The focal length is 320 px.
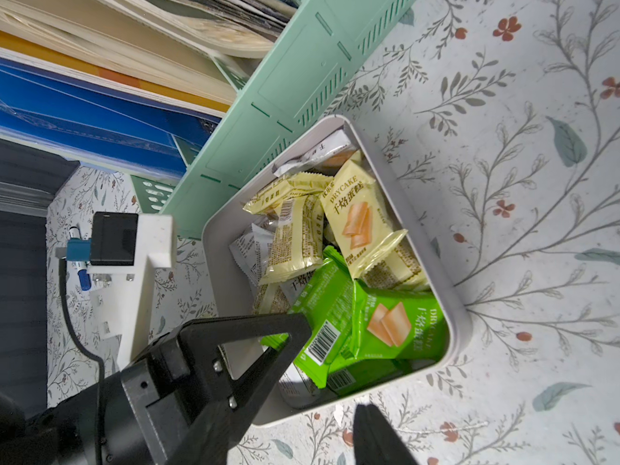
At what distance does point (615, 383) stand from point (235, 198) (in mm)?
292

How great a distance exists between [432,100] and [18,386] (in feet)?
2.864

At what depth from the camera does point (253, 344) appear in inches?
8.98

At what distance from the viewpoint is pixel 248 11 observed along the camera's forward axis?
0.878 feet

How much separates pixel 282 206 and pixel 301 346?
0.113 meters

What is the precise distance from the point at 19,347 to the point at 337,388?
756 mm

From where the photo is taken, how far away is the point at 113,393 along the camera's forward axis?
17.3 cm

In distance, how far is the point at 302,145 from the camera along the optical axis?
267mm

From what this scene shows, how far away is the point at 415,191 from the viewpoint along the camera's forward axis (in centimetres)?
26.7

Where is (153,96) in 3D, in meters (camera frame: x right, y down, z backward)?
(-0.139, -0.111, -0.272)

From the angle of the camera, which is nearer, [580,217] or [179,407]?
[179,407]

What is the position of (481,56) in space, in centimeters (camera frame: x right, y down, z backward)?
(13.2, -12.7, -25.3)

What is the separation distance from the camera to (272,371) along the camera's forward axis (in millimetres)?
203

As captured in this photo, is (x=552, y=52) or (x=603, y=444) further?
(x=552, y=52)

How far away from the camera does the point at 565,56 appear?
0.224 metres

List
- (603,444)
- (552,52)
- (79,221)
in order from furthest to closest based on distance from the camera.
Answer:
(79,221) → (552,52) → (603,444)

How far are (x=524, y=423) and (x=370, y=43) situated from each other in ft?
0.995

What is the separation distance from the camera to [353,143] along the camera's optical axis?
0.250 metres

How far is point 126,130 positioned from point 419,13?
27.6 centimetres

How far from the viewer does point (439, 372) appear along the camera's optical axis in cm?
23.7

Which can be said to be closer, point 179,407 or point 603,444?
point 179,407

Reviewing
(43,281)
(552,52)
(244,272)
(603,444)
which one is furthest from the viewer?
(43,281)

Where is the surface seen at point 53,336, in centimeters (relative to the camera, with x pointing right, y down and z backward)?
(-55.5, 21.0, -64.6)
